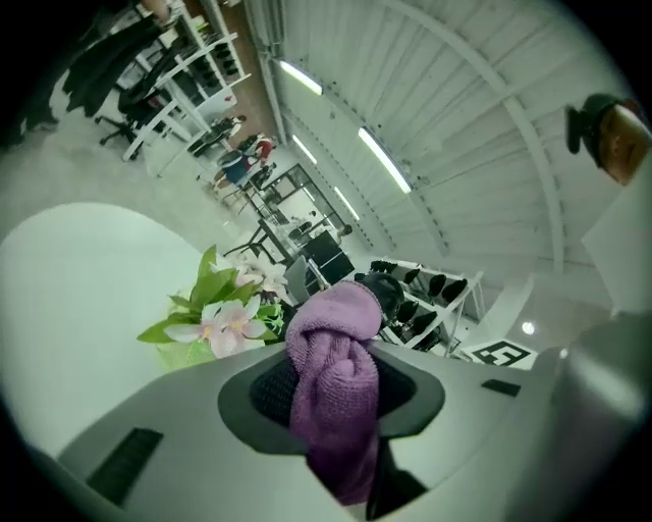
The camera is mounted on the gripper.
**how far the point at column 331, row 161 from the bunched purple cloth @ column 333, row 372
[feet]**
15.4 ft

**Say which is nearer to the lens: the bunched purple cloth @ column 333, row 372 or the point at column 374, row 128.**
the bunched purple cloth @ column 333, row 372

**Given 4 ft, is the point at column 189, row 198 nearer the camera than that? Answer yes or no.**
no

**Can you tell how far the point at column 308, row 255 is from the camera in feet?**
7.5 ft

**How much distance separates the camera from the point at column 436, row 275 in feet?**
4.5 ft

